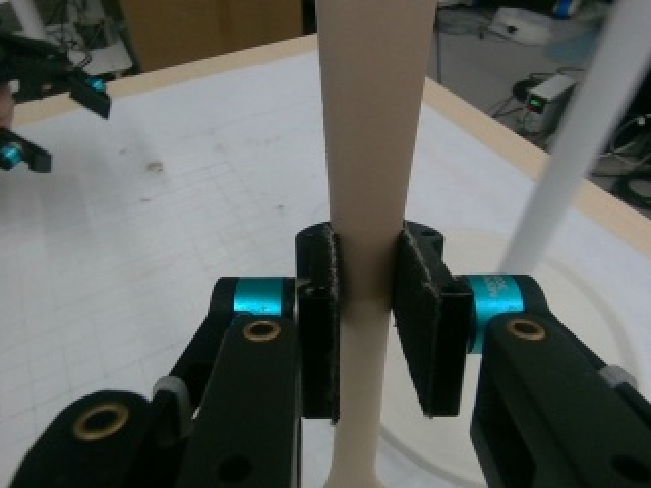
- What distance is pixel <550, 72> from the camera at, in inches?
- About 80.0in.
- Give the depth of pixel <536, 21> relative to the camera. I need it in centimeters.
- Around 237.5cm.
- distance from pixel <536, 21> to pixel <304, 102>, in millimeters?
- About 2376mm apart.
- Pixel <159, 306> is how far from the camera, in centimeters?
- Estimated at 34.7cm.
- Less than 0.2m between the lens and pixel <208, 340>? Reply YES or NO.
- YES
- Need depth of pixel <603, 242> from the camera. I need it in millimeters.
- It's about 393mm away.
